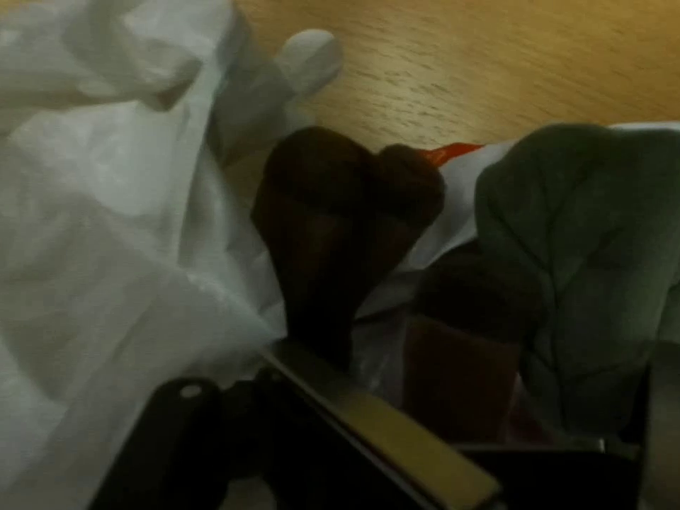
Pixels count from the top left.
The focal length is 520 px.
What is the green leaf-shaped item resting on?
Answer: It is resting on a white plastic bag.
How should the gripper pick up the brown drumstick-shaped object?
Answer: Grip its narrow end gently.
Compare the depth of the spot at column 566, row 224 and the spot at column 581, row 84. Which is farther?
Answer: When the spot at column 566, row 224 and the spot at column 581, row 84 are compared by camera distance, the farther is the spot at column 581, row 84.
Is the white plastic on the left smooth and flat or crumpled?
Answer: It is crumpled.
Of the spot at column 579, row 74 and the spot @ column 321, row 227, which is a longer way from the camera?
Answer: Comparing the spot @ column 321, row 227 and the spot at column 579, row 74, the more distant object is the spot at column 579, row 74.
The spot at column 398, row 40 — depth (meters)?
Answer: From the lens, the spot at column 398, row 40 is about 0.199 metres away.
